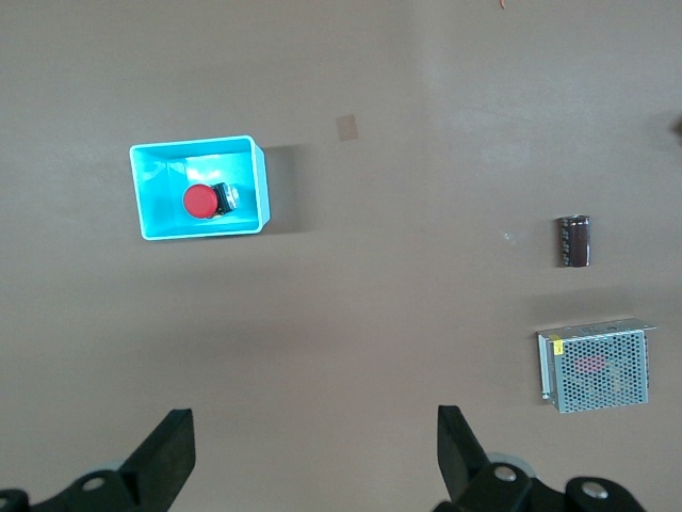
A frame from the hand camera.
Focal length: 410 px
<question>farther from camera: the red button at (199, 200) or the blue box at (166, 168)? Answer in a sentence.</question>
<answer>In terms of distance to the camera, between the red button at (199, 200) and the blue box at (166, 168) the larger belongs to the blue box.</answer>
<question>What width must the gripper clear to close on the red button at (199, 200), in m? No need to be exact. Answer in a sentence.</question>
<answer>The estimated width of the red button at (199, 200) is 0.04 m.</answer>
